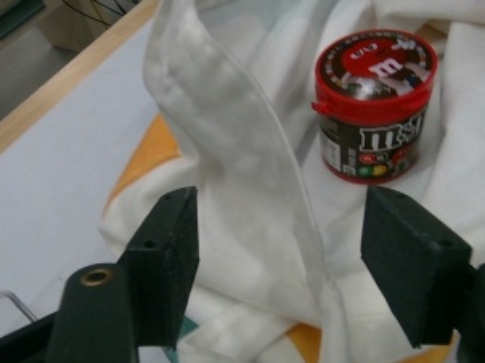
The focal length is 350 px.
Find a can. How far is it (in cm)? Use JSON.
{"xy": [376, 68], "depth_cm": 18.4}
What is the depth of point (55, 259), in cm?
25.7
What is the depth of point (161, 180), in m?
0.169
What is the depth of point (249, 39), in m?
0.246
